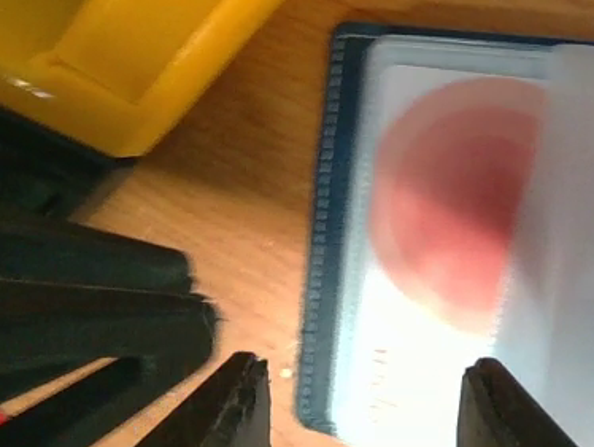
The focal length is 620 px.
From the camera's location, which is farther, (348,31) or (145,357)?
(348,31)

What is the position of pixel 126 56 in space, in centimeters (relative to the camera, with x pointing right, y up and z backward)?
(-3.4, 3.4, -12.7)

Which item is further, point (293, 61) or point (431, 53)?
point (293, 61)

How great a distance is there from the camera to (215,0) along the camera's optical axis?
0.393 feet

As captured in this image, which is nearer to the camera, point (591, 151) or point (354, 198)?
point (591, 151)

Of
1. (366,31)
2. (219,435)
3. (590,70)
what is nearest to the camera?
(219,435)

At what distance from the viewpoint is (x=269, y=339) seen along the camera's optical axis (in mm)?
174

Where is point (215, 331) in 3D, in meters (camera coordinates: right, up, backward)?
(-0.016, -0.022, -0.131)

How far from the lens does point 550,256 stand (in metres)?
0.121

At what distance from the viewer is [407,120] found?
0.427 feet

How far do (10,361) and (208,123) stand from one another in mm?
87

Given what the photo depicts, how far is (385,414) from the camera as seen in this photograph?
14.6 cm

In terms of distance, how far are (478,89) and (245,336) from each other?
9.6 centimetres

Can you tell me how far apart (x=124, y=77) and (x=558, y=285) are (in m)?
0.098

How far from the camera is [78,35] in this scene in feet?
0.411

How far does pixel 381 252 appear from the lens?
0.139m

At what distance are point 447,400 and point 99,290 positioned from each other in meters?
0.076

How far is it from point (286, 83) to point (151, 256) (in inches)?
2.14

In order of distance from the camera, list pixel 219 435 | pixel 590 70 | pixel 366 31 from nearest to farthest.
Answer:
1. pixel 219 435
2. pixel 590 70
3. pixel 366 31

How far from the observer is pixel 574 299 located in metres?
0.120

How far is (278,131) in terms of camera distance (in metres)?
0.161

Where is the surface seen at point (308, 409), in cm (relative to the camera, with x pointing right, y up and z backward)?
(0.4, -4.9, -16.9)

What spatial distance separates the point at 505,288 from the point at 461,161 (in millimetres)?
28
